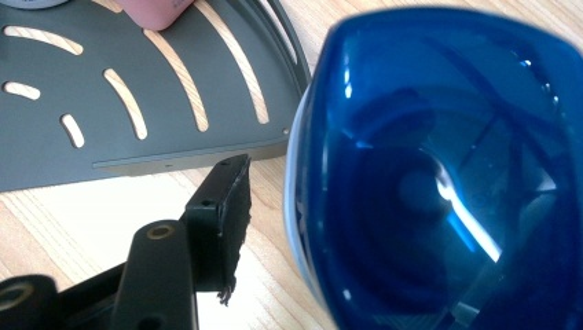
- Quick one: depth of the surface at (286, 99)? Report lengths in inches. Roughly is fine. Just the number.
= 8
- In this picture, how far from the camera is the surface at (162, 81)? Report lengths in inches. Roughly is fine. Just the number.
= 8
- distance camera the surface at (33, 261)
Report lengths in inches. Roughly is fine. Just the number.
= 7
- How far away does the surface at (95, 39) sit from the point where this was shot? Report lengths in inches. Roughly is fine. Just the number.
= 8
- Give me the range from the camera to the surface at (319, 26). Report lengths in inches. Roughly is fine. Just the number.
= 8
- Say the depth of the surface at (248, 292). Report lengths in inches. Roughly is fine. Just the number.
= 7
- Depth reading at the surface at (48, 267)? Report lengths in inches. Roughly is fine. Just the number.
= 7
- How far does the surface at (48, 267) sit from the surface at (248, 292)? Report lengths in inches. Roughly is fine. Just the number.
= 5
